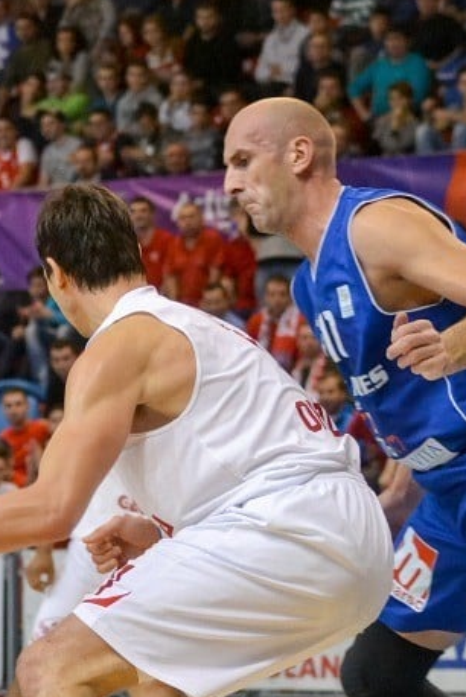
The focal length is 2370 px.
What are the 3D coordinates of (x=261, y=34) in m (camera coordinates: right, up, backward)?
(0.26, 2.87, -21.69)

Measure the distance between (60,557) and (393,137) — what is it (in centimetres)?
528

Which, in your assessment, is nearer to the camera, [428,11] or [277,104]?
[277,104]

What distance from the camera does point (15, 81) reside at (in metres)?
22.5

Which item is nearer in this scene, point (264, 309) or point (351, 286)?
point (351, 286)

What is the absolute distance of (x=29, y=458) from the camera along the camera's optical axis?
16.0 m

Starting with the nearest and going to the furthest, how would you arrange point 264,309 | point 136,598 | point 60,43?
point 136,598, point 264,309, point 60,43

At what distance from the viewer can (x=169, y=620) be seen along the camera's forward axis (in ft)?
16.6

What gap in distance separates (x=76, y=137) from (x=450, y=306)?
50.5 ft

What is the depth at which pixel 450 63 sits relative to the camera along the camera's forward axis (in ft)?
64.1

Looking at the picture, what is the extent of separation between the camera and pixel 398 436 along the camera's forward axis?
586cm

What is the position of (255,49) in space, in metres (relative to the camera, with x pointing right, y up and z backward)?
(0.20, 2.74, -21.69)

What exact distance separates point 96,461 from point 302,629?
645 millimetres

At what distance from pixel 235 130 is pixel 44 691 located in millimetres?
1517

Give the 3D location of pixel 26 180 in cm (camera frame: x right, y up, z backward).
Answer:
(-182, 148, -2085)

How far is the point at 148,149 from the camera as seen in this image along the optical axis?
2012 cm

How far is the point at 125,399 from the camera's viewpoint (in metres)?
5.03

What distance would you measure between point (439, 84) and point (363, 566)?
572 inches

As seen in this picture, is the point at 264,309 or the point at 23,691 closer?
the point at 23,691

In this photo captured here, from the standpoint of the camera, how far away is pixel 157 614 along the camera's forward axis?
503 centimetres

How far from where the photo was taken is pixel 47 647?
510cm

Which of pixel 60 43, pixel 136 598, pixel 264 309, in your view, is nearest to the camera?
pixel 136 598

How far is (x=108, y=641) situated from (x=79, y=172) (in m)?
15.1
